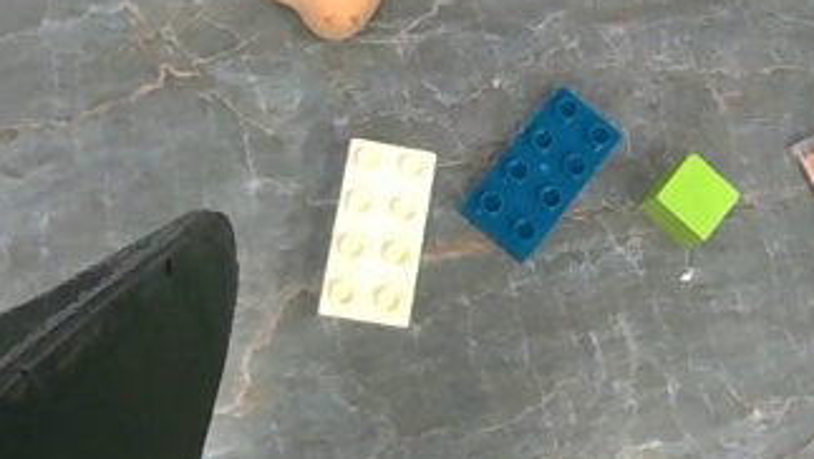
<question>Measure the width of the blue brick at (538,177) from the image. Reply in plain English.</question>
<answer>The blue brick at (538,177): about 32 mm.</answer>
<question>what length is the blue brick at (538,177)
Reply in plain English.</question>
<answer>About 63 mm, I think.</answer>
